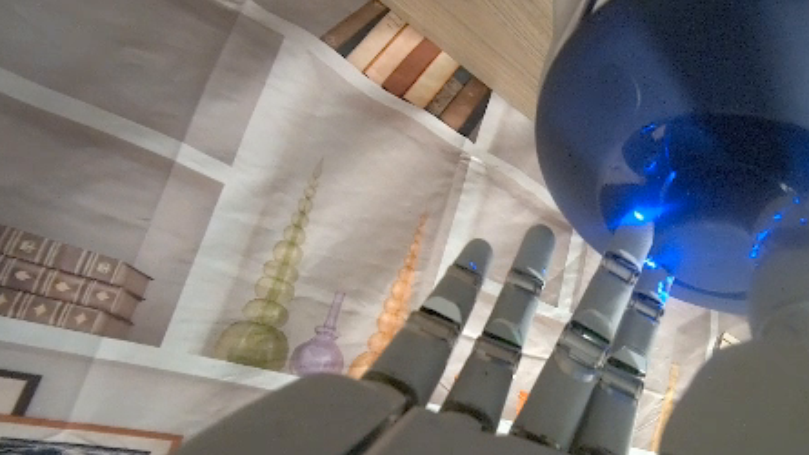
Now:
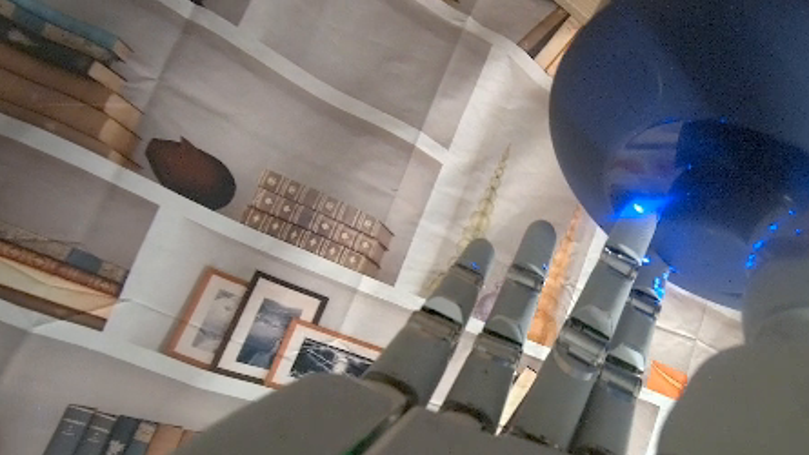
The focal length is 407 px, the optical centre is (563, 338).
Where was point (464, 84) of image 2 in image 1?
[246, 83]
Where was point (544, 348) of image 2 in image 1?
hidden
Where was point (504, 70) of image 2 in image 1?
[305, 68]
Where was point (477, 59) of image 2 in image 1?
[263, 52]
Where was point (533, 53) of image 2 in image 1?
[344, 51]
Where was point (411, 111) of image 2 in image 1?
[165, 116]
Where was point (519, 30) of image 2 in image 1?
[322, 21]
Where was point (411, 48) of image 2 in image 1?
[159, 31]
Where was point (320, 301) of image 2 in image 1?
[26, 381]
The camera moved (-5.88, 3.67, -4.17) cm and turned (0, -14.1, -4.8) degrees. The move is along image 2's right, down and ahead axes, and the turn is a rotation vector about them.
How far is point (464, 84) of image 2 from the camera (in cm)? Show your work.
Same point in image 1: (246, 83)
Lens distortion: small, but non-square pixels can throw off triangulation
Depth by eye: about 48.3 cm
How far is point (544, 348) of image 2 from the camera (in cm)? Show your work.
Same point in image 1: hidden, so can't triangulate
Depth by eye: about 53.1 cm
